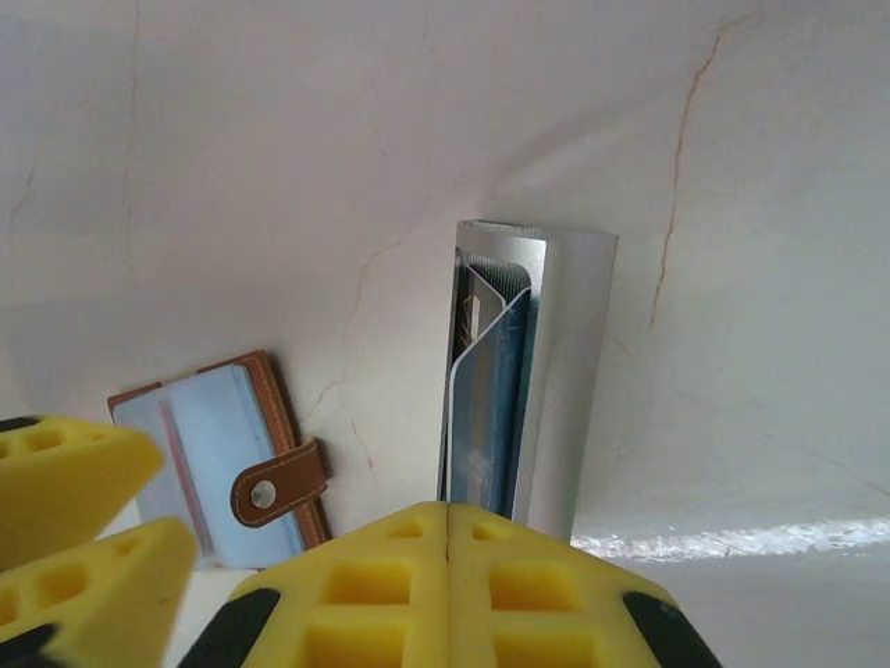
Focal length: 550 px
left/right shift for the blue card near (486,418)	right: 0.9 cm
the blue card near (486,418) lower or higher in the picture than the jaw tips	higher
